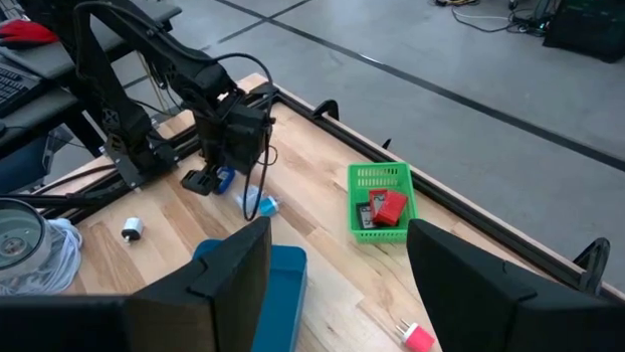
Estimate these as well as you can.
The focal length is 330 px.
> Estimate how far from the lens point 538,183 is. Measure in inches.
66.6 in.
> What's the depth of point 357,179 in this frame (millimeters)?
It's roughly 645 mm from the lens.
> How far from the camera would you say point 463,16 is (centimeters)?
Approximately 300.0 cm.
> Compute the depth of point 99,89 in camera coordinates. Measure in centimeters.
About 56.9 cm.
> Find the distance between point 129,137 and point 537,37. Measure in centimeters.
About 311.6 cm, straight-line.
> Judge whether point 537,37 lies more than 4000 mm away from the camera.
no
